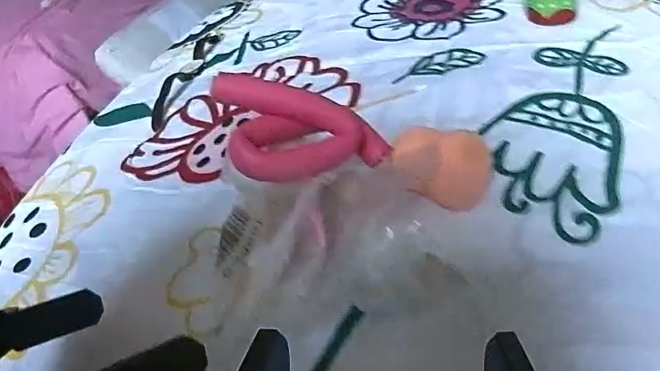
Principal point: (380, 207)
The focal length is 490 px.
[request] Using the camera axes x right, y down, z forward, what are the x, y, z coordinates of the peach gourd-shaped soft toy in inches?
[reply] (1.2, -0.8, 8.9)
